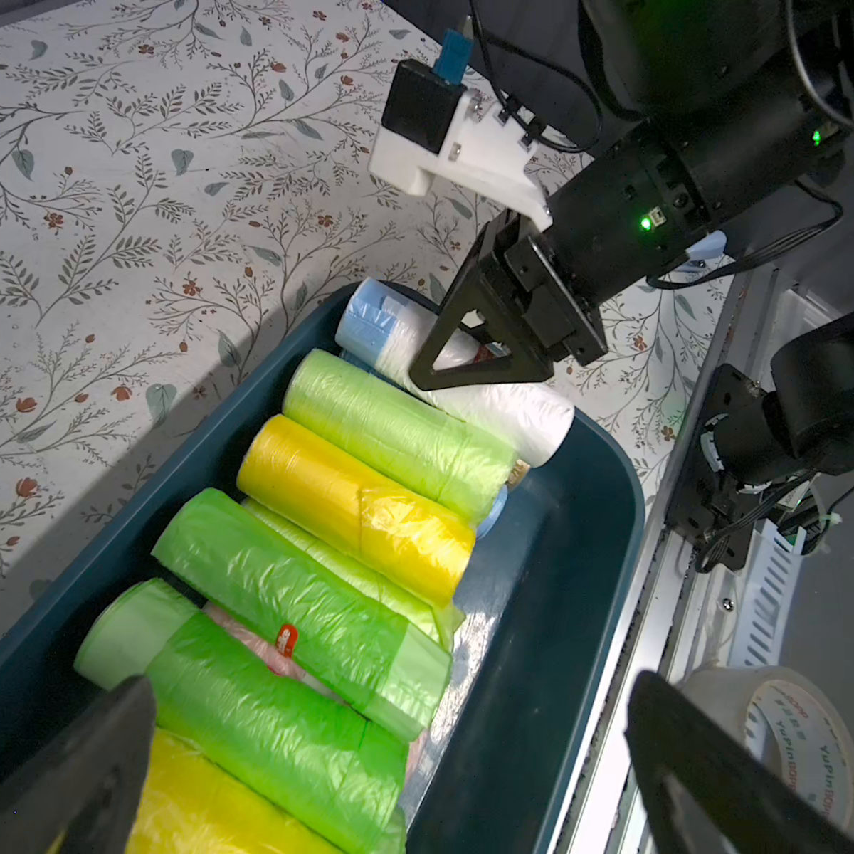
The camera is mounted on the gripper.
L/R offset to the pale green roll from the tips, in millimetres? Right: 3 mm.
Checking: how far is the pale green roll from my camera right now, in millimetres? 267 mm.
